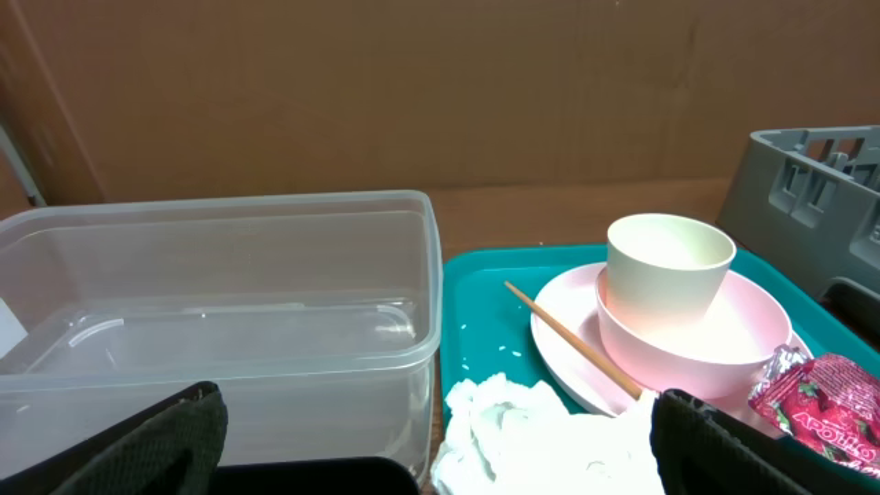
How far in front of the end effector tip, along its axis, is the pink bowl seen at (707, 363)? Write numbers in words.
Answer:
Thirteen centimetres
tool tip to the pink plate seen at (567, 296), distance please
Write numbers in words.
Answer:
Thirty centimetres
In a straight line, how far is the red wrapper seen at (817, 399) from the fingertips? Write numbers in words.
Answer:
Twenty-four centimetres
Need the left-right offset of the pink bowl seen at (707, 363) wrt the fingertips. Write numbers in words.
Answer:
Right by fifteen centimetres
